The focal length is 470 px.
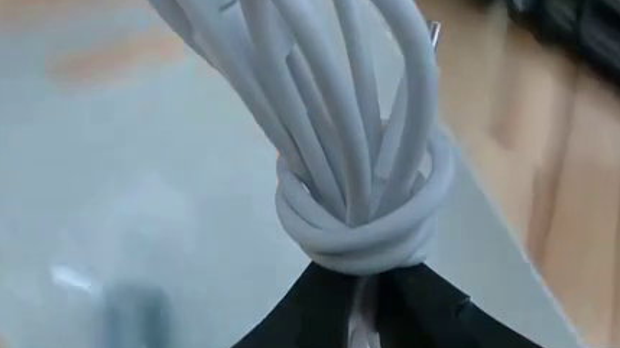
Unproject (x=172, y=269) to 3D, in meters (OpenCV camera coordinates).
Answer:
(-0.053, 0.037, 0.183)

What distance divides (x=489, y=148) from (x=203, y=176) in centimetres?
16.3

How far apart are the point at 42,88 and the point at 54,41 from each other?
0.073 ft

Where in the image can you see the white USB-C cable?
[337, 104]

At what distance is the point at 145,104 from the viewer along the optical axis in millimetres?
199

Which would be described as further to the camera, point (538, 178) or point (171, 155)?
point (538, 178)

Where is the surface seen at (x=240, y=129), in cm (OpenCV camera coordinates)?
(-3.1, -2.0, 21.0)

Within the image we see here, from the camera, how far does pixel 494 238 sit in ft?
0.81

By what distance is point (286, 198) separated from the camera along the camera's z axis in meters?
0.09

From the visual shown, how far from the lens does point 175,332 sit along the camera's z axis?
0.580ft

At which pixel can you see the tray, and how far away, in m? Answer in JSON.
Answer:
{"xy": [19, 191], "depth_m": 0.172}

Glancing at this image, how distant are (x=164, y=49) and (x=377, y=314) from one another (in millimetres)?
163

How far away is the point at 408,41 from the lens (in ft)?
0.26

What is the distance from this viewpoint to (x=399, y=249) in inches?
3.42

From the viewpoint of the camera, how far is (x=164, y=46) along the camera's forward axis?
21.0 centimetres

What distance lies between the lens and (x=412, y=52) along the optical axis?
0.08 metres

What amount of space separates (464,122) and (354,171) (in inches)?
7.71

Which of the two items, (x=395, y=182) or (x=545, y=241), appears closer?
(x=395, y=182)

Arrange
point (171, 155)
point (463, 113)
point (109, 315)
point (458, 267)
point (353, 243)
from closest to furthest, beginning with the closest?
point (353, 243), point (109, 315), point (171, 155), point (458, 267), point (463, 113)
